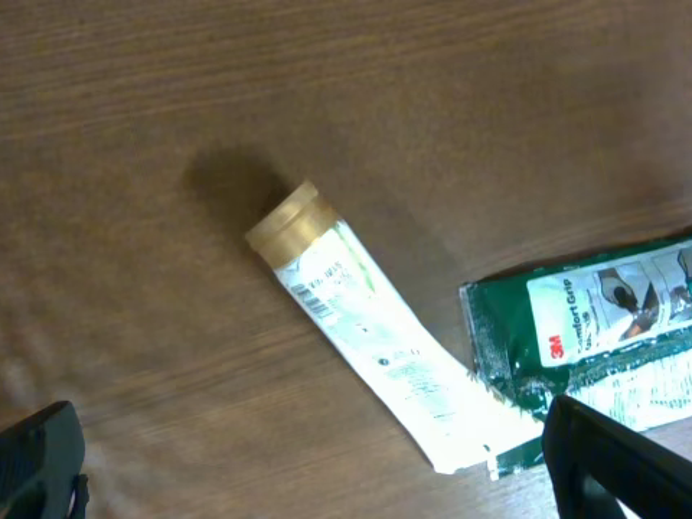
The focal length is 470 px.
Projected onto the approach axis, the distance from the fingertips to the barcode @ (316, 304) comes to 6 in.
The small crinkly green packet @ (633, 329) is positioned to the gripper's right.
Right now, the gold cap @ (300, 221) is 6 in from the gripper tips.
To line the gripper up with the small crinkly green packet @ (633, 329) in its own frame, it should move 9 in right and 4 in down.
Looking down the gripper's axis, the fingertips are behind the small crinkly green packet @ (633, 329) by 8 in.
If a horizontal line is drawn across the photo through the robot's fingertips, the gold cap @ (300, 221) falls above it.
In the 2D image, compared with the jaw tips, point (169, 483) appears lower.
